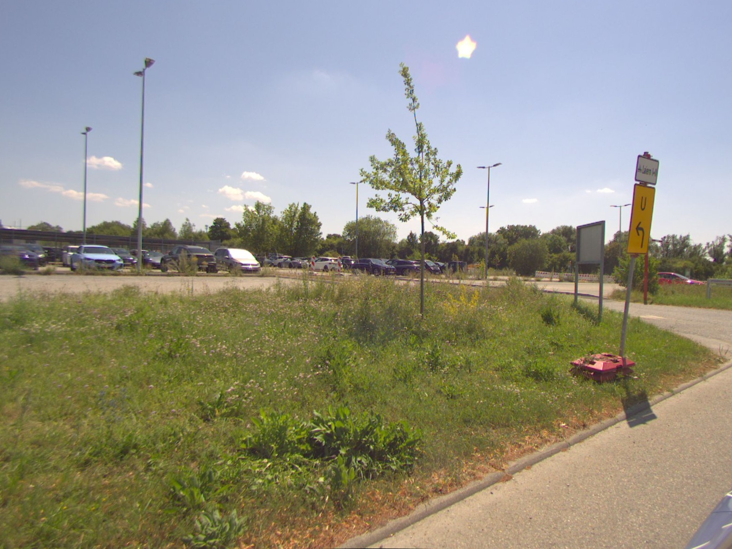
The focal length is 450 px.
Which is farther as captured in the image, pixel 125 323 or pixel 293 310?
pixel 293 310

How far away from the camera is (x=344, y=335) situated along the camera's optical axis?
258 inches

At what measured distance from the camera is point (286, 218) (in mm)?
64635

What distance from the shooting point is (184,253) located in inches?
994

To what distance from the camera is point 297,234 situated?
213 feet

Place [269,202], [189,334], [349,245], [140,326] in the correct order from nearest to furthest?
[189,334] → [140,326] → [269,202] → [349,245]

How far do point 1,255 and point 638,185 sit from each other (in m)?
23.4

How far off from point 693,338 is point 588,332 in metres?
2.36

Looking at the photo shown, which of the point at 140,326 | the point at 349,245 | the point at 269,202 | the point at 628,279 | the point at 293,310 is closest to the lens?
the point at 140,326

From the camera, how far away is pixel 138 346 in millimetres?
5448

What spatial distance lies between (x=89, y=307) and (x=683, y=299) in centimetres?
2144

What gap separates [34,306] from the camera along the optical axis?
272 inches

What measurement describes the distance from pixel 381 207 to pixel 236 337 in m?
3.91

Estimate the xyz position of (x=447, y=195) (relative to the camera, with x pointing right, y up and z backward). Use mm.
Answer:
(1530, 1426, -8440)

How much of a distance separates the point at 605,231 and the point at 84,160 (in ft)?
125

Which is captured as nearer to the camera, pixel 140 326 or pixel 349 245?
pixel 140 326

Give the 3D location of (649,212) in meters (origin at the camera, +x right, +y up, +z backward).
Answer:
(3.87, 0.81, -6.09)

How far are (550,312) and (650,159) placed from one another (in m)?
4.16

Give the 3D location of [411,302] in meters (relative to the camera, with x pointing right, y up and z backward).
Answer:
(0.99, -0.58, -9.71)

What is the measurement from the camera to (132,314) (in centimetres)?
664

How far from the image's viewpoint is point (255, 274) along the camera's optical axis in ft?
86.5

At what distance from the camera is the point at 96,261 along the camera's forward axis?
75.2 feet

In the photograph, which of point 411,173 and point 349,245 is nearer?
point 411,173
